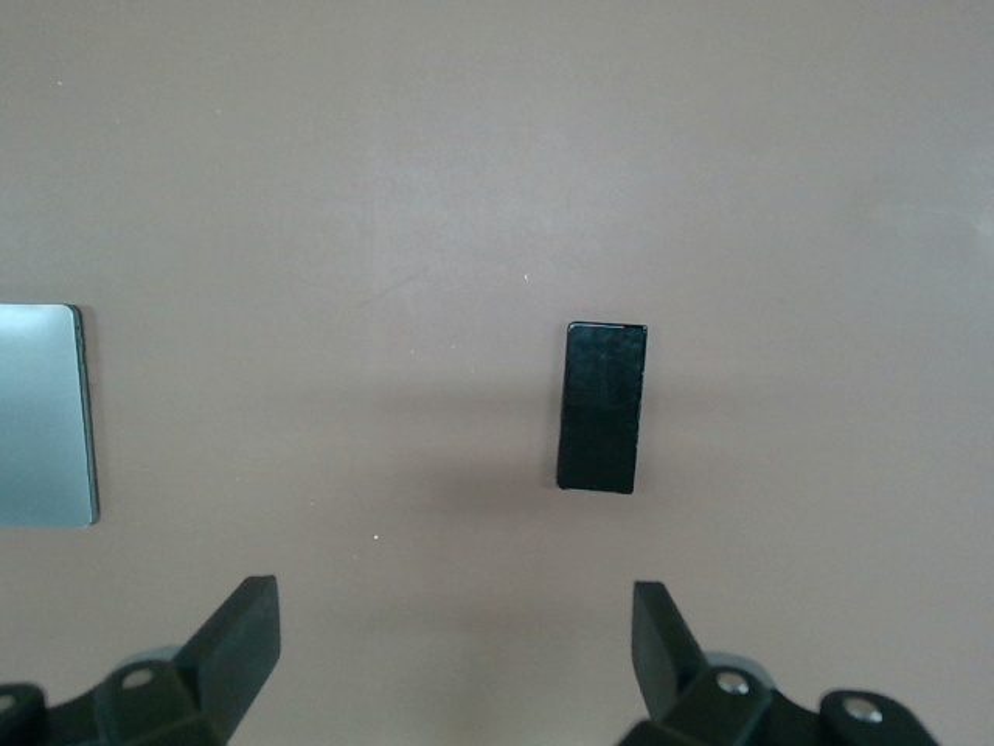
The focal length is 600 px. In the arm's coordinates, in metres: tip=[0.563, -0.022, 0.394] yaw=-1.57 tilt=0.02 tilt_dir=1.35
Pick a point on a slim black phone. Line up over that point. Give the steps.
Slim black phone: pixel (606, 353)
Going straight down, the gripper lands at: (491, 391)
Error right in the image ≈ 0.105 m
Error up in the image ≈ 0.034 m
Image right, in the arm's axes = (cos(yaw), sin(yaw)) = (cos(-1.57), sin(-1.57)) = (0.001, -1.000)
Image up, in the arm's axes = (-sin(yaw), cos(yaw)) = (1.000, 0.001)
Move = error right · image right + error up · image up = 0.105 · (0.001, -1.000) + 0.034 · (1.000, 0.001) = (0.034, -0.105) m
Target = tip + move = (0.563, -0.022) + (0.034, -0.105) = (0.597, -0.127) m
Length of the move = √(0.034² + (-0.105)²) = 0.110 m
Lined up already (within 0.02 m)? 0.110 ≥ 0.02, so no
